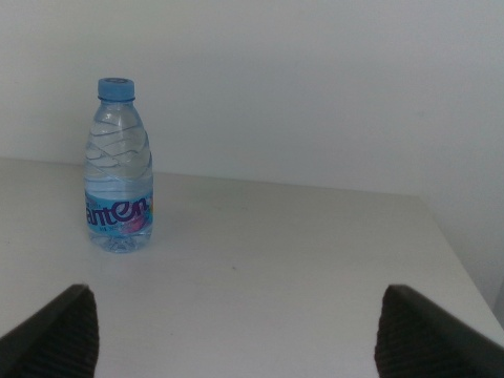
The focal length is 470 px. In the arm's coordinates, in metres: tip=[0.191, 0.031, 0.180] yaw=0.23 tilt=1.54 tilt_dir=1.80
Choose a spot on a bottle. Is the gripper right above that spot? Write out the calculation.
Bottle: pixel (119, 162)
Going straight down, the gripper lands: below the image
Error right in the image ≈ -0.096 m
Error up in the image ≈ 0.321 m
Image right, in the arm's axes = (cos(yaw), sin(yaw)) = (cos(0.23), sin(0.23)) = (0.974, 0.228)
Image up, in the arm's axes = (-sin(yaw), cos(yaw)) = (-0.228, 0.974)
Move = error right · image right + error up · image up = -0.096 · (0.974, 0.228) + 0.321 · (-0.228, 0.974) = (-0.167, 0.291) m
Target = tip + move = (0.191, 0.031) + (-0.167, 0.291) = (0.024, 0.322) m
Length of the move = √((-0.167)² + 0.291²) = 0.336 m
Lined up (within 0.02 m)? 0.336 ≥ 0.02, so no
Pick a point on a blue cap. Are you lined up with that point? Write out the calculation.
Blue cap: pixel (114, 87)
Going straight down, the gripper lands: below the image
Error right in the image ≈ -0.100 m
Error up in the image ≈ 0.332 m
Image right, in the arm's axes = (cos(yaw), sin(yaw)) = (cos(0.23), sin(0.23)) = (0.974, 0.228)
Image up, in the arm's axes = (-sin(yaw), cos(yaw)) = (-0.228, 0.974)
Move = error right · image right + error up · image up = -0.100 · (0.974, 0.228) + 0.332 · (-0.228, 0.974) = (-0.173, 0.301) m
Target = tip + move = (0.191, 0.031) + (-0.173, 0.301) = (0.018, 0.332) m
Length of the move = √((-0.173)² + 0.301²) = 0.347 m
Lined up (within 0.02 m)? 0.347 ≥ 0.02, so no
